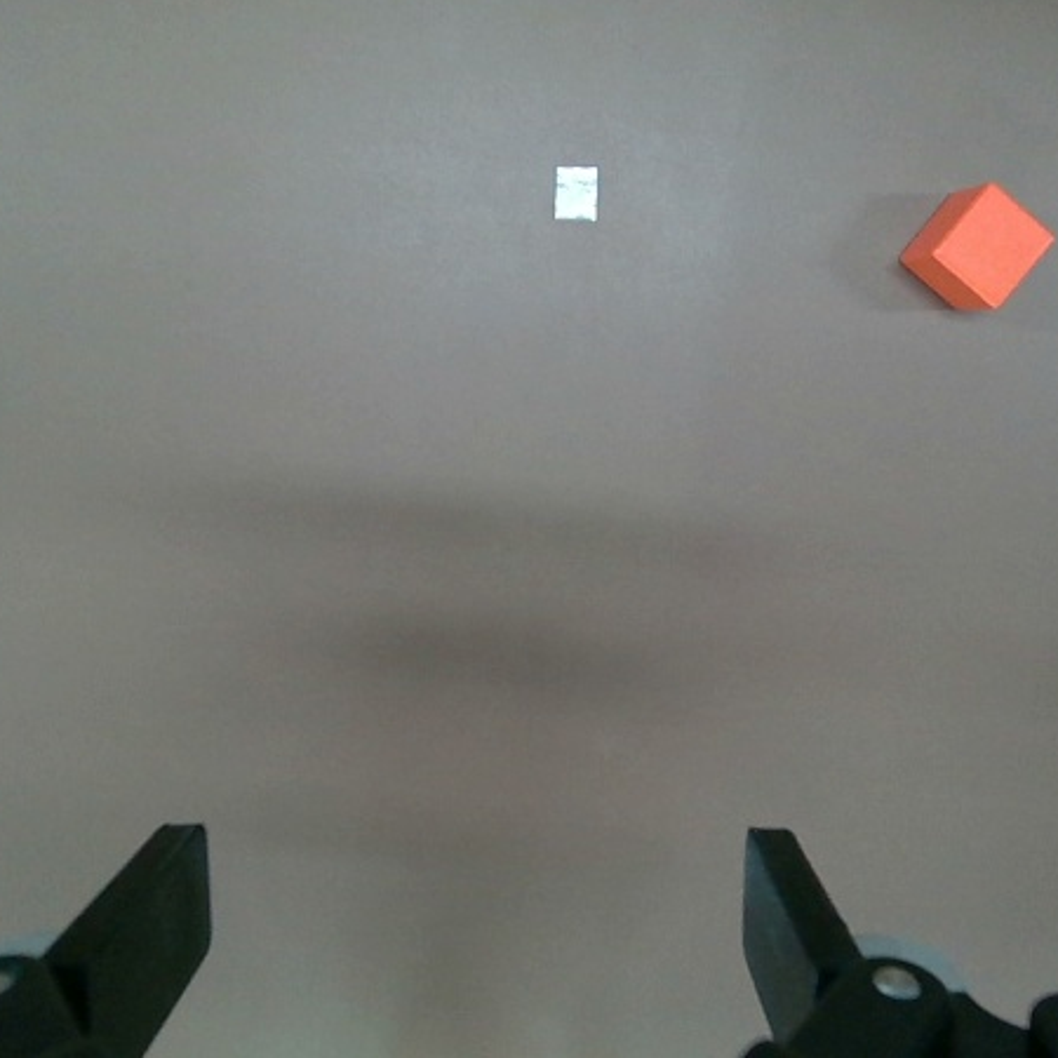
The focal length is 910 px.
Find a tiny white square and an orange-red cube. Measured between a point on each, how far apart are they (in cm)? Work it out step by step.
Tiny white square: at (572, 177), depth ≈ 52.9 cm
Orange-red cube: at (981, 240), depth ≈ 49.3 cm
Difference across the image ≈ 22.6 cm
Depth difference = 52.9 − 49.3 = 3.6 cm
Straight-line distance = √(difference across the image² + depth difference²) = √(22.6² + 3.6²) = 22.9 cm
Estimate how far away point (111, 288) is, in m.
0.54
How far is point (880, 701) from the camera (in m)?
0.60
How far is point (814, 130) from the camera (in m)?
0.53
